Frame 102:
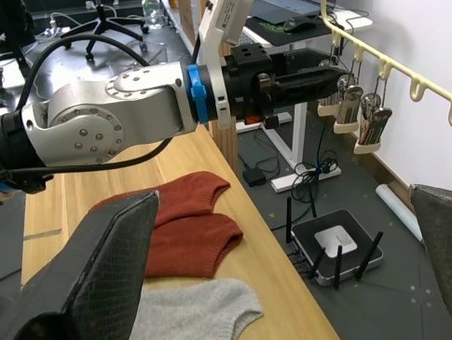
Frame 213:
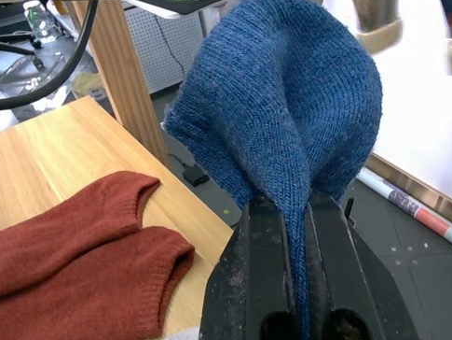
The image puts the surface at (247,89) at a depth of 0.089 meters.
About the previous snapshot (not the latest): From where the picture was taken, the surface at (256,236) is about 0.476 meters away.
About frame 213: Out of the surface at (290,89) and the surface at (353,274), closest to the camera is the surface at (353,274).
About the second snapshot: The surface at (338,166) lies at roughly 0.104 meters from the camera.
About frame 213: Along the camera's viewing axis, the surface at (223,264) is 0.071 meters out.
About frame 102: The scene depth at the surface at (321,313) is 0.394 meters.
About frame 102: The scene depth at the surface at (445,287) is 0.086 meters.
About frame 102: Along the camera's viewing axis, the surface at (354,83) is 0.288 meters out.
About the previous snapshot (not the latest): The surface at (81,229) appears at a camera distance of 0.079 meters.
